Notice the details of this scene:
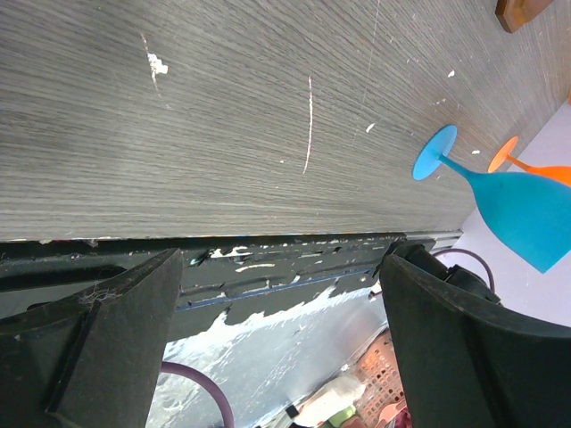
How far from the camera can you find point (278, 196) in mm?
271

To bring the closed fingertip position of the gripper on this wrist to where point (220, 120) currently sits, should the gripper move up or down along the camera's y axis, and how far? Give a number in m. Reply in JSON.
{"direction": "up", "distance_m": 0.069}

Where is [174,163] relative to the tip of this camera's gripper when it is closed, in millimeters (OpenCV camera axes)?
(-58, -45, 42)

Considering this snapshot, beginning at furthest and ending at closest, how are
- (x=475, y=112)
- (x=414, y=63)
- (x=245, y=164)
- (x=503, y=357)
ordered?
(x=475, y=112)
(x=414, y=63)
(x=245, y=164)
(x=503, y=357)

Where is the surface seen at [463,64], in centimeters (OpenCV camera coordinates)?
(16.8, -14.2, 32.6)

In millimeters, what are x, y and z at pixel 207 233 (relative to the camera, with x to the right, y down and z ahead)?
(-55, 12, 245)

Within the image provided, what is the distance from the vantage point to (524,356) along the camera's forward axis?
0.06m

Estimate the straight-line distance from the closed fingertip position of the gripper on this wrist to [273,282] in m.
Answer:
0.21

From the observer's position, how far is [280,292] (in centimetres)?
37.8

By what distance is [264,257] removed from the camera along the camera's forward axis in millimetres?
315

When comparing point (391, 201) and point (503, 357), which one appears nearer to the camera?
point (503, 357)

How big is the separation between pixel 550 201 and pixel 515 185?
33 mm

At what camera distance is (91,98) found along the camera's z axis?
0.473 feet

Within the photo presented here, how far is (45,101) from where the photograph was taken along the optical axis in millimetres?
135

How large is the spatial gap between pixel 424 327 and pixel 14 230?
17.6 centimetres

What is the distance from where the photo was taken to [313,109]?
0.23 meters

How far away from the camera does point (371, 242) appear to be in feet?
1.54

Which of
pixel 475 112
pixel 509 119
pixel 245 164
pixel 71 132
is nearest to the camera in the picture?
pixel 71 132

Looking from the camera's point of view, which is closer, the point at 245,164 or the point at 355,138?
the point at 245,164

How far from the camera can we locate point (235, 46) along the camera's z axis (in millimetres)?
170

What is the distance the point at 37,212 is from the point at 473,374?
18.1cm

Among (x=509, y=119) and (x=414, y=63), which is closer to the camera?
(x=414, y=63)

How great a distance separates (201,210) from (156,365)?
121 millimetres

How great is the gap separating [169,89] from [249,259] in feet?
0.56

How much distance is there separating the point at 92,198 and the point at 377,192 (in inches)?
11.35

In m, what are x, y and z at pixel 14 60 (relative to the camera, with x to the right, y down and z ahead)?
(-0.095, -0.054, 0.121)

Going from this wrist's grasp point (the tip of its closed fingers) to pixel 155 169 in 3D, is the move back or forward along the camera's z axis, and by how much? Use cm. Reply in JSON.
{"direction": "forward", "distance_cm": 3.7}
